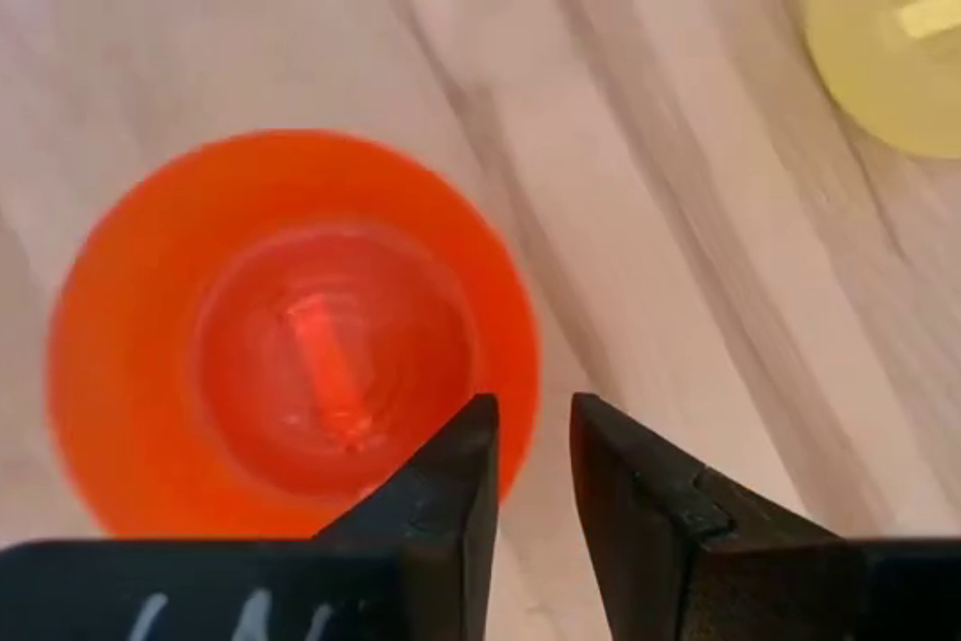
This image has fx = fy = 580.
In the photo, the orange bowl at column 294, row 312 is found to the left of the gripper.
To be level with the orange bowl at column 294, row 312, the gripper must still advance 2.1 inches.
